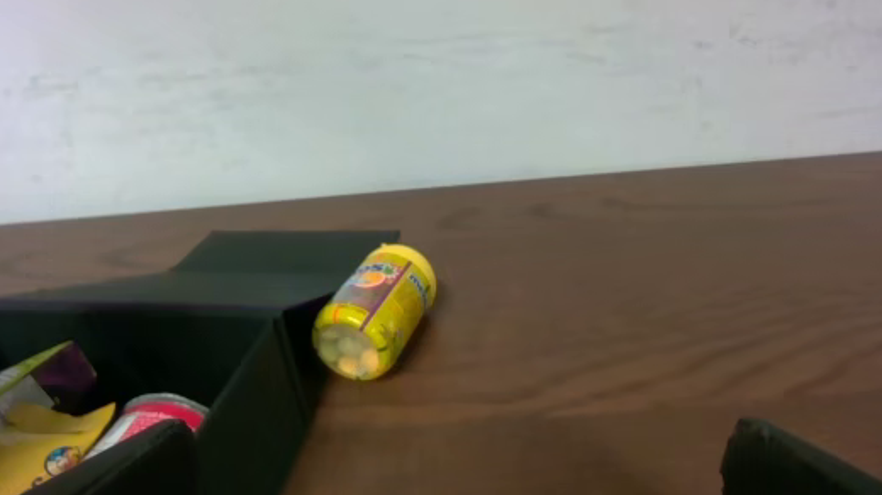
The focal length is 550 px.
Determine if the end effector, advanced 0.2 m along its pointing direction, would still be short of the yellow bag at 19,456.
No.
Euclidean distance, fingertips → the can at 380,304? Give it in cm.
25.4 cm.
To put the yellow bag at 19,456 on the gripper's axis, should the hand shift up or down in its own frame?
Down.
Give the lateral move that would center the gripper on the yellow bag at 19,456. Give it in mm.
184 mm left.
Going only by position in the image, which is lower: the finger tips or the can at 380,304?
The finger tips.
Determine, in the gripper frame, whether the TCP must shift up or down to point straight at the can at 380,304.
Down.
